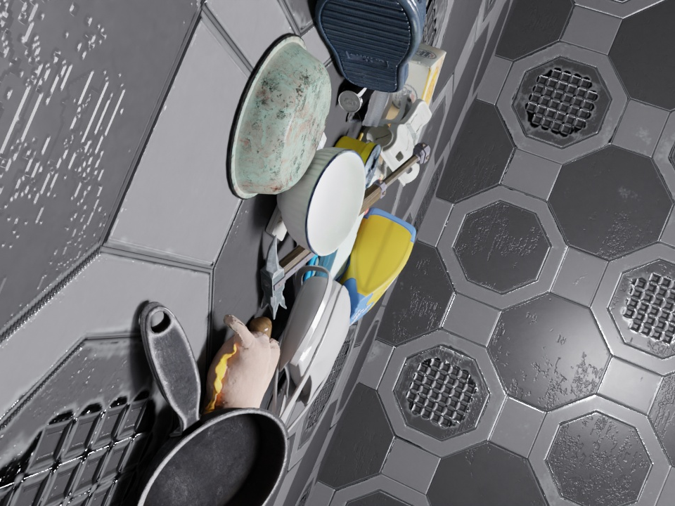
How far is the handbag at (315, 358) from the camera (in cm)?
89.5
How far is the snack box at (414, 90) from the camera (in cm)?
110.5
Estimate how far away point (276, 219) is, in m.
0.741
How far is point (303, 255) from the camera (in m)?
0.819
